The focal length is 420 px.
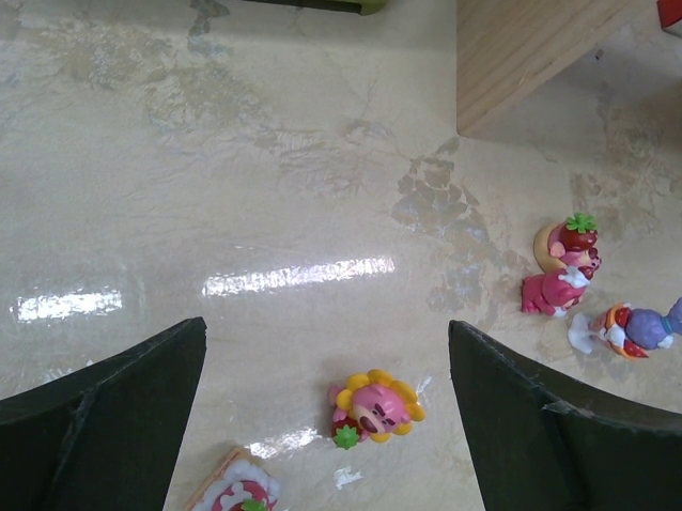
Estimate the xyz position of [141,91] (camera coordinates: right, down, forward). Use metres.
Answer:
(-0.147, -0.121, 0.309)

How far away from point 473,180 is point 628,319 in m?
0.187

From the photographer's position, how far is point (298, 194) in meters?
0.336

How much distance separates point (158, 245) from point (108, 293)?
0.146ft

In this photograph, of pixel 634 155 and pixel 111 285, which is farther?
pixel 634 155

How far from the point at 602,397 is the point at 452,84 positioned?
39.8 cm

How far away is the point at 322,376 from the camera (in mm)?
312

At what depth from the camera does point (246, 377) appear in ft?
0.961

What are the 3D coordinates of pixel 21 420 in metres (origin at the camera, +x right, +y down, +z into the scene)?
(-0.050, 0.026, 0.065)

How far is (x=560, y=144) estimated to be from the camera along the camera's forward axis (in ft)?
1.507

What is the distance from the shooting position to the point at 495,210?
0.405 metres

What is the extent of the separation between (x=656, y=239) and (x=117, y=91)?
1.900 feet

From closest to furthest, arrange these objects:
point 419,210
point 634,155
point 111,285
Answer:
point 111,285, point 419,210, point 634,155

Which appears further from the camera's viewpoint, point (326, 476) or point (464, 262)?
point (464, 262)

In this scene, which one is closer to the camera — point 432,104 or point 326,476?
point 326,476

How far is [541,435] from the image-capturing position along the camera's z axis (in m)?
0.080

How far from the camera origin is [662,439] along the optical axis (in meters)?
0.050

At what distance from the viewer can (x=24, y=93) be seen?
281 mm

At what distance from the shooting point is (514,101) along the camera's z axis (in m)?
0.349

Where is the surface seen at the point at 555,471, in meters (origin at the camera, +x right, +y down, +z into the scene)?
(0.039, 0.040, 0.075)

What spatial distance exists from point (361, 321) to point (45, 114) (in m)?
0.266

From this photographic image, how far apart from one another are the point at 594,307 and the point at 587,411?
16.58 inches

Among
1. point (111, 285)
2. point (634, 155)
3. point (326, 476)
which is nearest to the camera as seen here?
point (111, 285)
